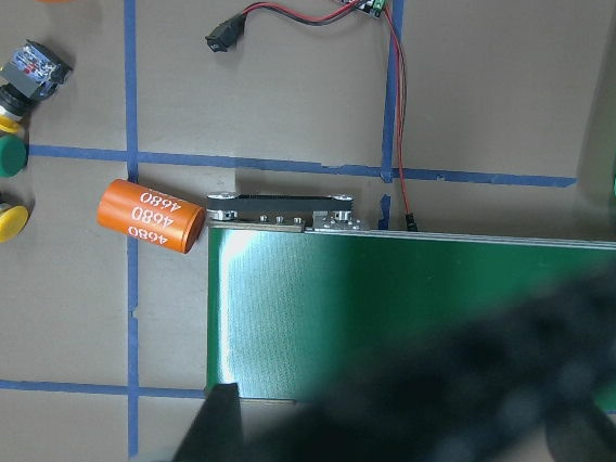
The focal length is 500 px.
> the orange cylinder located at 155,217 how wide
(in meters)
Just about 0.043 m.
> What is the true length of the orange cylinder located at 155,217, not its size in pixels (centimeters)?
It's 8.8 cm long.
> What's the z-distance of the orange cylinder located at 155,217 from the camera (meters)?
Its depth is about 0.439 m.
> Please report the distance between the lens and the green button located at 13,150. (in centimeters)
45.1 cm.
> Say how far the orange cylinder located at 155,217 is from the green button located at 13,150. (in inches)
Looks like 5.8 in.
